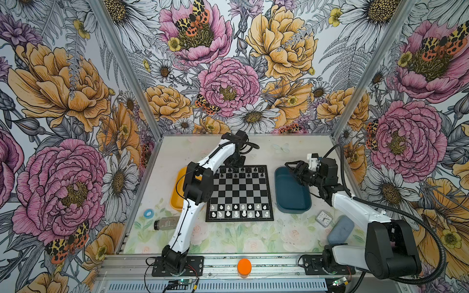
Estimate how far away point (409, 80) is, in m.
0.735
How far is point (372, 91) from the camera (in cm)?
93.7
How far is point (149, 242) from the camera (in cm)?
81.8
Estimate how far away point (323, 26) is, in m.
0.806
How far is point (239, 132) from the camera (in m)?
0.873
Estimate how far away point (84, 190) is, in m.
0.675
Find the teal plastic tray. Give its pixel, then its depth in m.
(293, 196), 0.930 m
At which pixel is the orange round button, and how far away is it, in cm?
(244, 266), 67.0 cm
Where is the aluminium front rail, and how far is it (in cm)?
(125, 266), 76.9 cm
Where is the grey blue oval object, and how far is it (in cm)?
(340, 231), 81.2 cm
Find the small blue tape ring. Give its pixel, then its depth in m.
(148, 213), 0.890 m
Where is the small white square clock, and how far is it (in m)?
(323, 218), 0.863 m
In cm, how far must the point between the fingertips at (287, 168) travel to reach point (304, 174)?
10.5
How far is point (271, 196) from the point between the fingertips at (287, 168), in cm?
18.0
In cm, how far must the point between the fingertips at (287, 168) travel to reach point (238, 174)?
27.6
